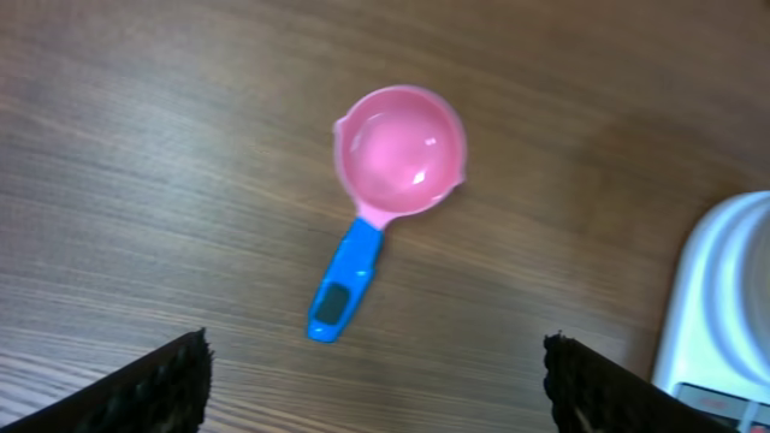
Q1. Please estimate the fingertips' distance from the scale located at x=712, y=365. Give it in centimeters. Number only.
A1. 30.7

